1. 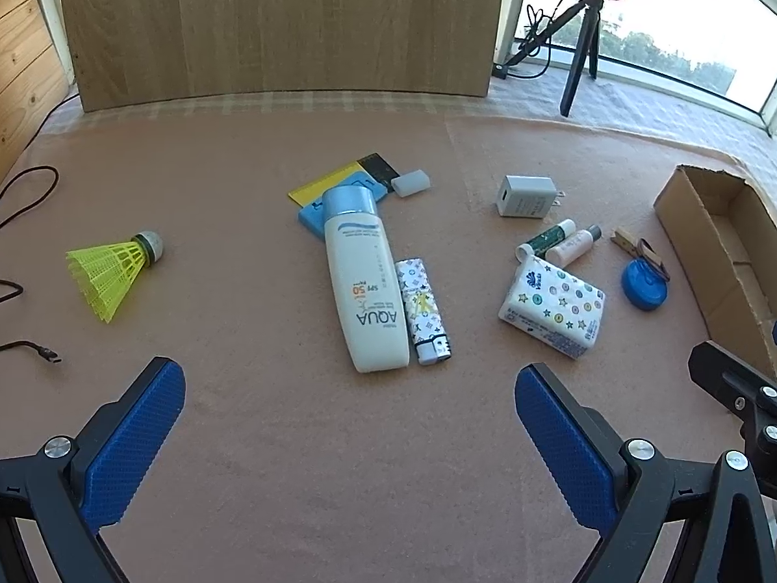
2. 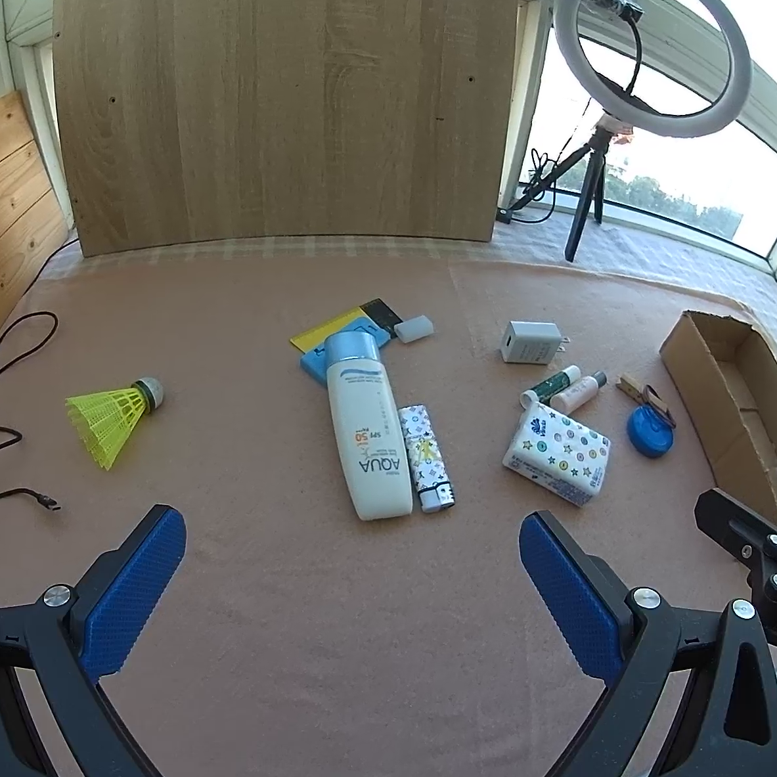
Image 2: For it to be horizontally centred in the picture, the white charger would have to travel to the left.
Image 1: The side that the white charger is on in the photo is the right.
